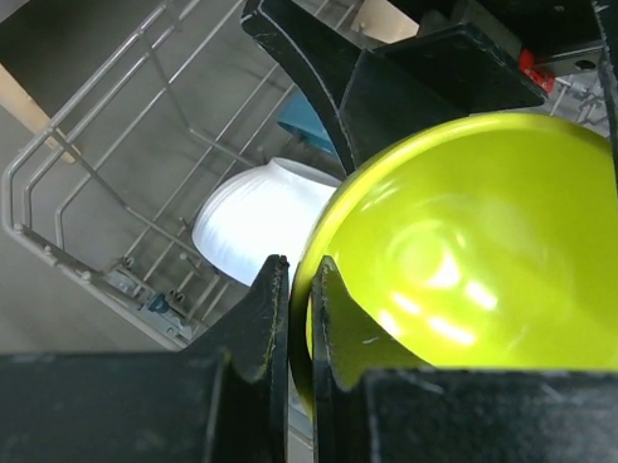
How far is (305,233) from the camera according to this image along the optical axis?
0.947 feet

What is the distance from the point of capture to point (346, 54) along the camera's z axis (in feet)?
0.57

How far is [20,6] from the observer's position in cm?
51.5

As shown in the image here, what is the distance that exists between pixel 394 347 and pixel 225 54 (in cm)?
47.6

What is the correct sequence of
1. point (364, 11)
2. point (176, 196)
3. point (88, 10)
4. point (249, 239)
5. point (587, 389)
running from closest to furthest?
point (587, 389), point (249, 239), point (364, 11), point (176, 196), point (88, 10)

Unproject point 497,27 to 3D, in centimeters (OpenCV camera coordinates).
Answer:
(6.1, -6.6, 15.7)

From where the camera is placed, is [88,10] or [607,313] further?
[88,10]

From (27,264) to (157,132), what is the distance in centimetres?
16.6

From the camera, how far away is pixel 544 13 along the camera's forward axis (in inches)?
5.56

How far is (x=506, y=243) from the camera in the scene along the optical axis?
175 mm

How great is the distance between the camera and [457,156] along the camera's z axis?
0.503ft

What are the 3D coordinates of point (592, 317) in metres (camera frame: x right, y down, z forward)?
(0.093, 0.028, 0.164)

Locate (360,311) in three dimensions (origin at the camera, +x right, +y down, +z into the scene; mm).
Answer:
(10, 16, 100)

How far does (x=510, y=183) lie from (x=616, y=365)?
0.06 metres

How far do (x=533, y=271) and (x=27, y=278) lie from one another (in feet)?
1.34

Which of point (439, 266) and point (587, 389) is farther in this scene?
point (439, 266)

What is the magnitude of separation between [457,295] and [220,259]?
153mm

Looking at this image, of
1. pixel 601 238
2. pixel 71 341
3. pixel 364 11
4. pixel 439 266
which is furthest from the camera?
pixel 71 341

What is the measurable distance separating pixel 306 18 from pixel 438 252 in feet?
0.31

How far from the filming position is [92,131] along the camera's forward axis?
1.529 ft

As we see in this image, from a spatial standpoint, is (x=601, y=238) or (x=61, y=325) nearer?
(x=601, y=238)

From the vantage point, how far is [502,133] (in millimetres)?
134

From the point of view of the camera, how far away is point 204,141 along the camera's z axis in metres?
0.46
